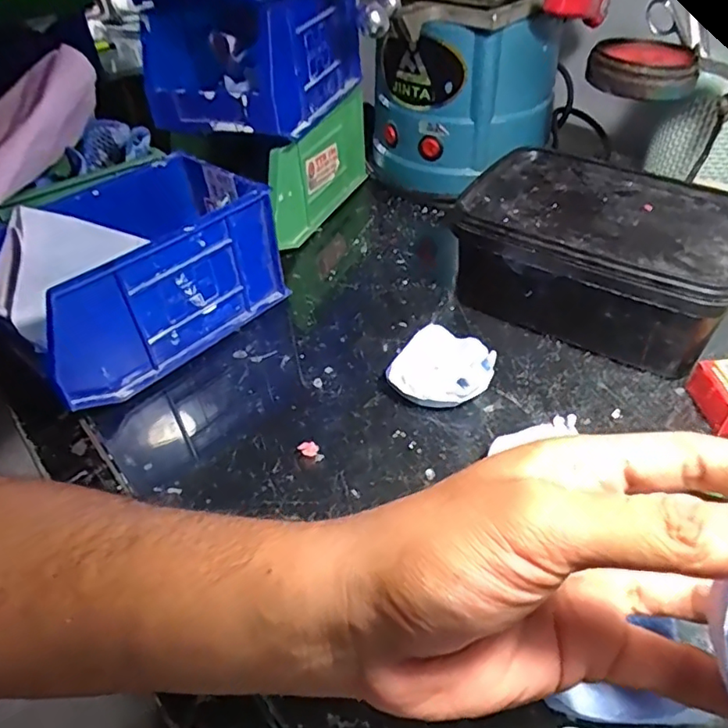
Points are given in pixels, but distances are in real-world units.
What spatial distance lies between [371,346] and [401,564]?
0.24 m

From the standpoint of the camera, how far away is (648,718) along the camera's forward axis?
206 mm

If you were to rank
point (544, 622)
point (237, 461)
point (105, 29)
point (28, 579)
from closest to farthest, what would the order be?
point (544, 622), point (28, 579), point (237, 461), point (105, 29)

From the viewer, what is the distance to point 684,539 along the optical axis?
5.34 inches

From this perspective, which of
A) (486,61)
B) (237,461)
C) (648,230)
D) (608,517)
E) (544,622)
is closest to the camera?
(608,517)

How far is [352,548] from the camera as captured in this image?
16.6cm

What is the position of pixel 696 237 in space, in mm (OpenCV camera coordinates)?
(206, -79, 340)

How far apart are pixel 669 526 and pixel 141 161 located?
0.40 m

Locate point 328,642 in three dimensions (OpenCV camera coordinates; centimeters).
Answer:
(-1.1, 8.3, 16.5)

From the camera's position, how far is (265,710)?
22.8 cm

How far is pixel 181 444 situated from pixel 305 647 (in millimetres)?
191

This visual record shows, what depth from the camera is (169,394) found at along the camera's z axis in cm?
37.1

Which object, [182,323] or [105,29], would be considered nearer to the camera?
[182,323]

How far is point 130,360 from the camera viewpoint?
350mm

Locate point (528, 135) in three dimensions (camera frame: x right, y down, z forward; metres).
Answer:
(0.146, -0.203, 0.495)

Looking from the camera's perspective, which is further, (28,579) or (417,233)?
(417,233)

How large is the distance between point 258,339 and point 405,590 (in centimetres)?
27.0

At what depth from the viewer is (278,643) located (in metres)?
0.17

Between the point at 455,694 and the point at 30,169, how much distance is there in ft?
1.30

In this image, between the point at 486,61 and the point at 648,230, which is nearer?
the point at 648,230

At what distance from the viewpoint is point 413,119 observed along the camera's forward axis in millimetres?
486

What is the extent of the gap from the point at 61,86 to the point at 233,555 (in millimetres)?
326

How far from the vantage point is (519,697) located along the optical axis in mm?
164
